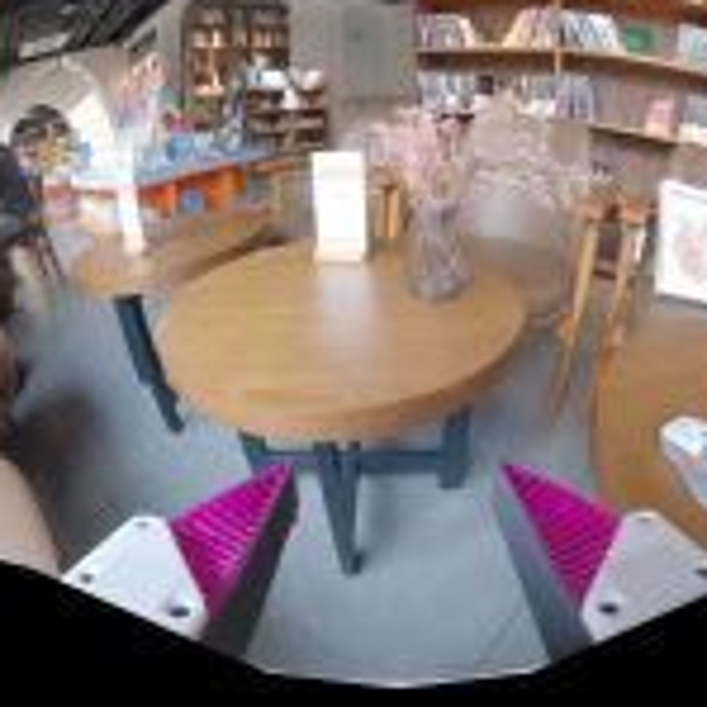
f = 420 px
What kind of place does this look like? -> A bookstore or library café
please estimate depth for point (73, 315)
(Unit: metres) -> about 1.930 m
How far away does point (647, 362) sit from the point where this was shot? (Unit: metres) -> about 0.445 m
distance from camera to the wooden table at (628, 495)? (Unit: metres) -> about 0.293 m
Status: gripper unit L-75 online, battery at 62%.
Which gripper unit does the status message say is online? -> The status message says gripper unit L-75 is online.
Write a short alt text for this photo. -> A vase of dried flowers and a small sign stand on a round wooden table, with bookshelves behind.
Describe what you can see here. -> Between two gripper fingers with magenta ridged pads, there is a round wooden table with dark legs holding a vase of pale pink dried flowers and a white sign, with more tables, seats and shelves of books around it.
